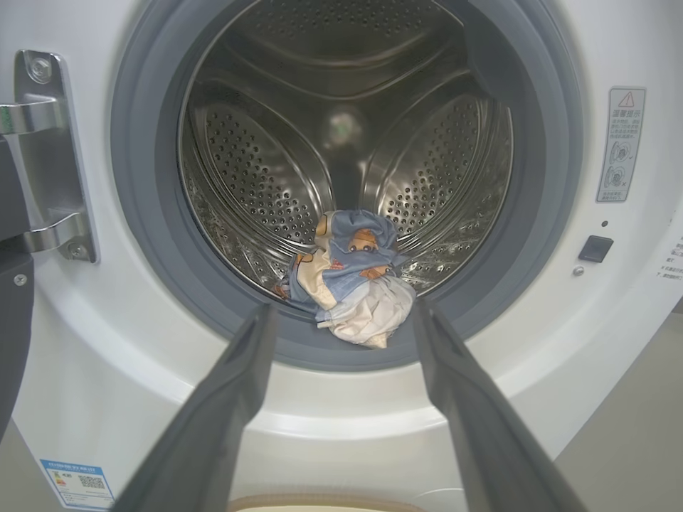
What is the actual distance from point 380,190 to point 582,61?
1.469ft

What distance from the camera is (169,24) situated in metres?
0.204

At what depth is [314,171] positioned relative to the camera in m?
0.615

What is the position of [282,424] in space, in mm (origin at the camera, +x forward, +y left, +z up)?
(340, 59, -168)

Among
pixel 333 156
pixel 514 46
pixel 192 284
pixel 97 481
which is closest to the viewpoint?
pixel 514 46

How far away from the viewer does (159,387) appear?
313 mm

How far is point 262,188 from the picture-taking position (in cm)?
63.7

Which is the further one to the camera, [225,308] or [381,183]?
[381,183]

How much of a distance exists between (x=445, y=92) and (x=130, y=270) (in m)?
0.507

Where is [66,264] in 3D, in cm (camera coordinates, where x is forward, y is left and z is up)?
(26.8, 21.1, -0.6)

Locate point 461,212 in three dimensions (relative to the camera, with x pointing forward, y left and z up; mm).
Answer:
(633, -219, 79)

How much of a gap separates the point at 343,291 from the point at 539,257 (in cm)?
17.4

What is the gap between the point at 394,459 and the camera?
347 millimetres

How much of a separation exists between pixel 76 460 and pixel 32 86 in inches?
15.04

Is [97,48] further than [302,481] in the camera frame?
No

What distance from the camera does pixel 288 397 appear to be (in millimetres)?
332

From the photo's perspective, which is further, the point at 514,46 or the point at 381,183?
the point at 381,183

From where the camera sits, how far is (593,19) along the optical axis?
0.178m

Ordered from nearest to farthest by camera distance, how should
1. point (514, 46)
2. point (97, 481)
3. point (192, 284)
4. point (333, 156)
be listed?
point (514, 46) → point (192, 284) → point (97, 481) → point (333, 156)

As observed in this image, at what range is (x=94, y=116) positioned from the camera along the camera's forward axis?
0.225 metres

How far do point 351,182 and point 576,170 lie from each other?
0.429 m

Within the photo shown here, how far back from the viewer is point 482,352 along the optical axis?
0.985ft

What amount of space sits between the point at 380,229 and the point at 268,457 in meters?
0.268
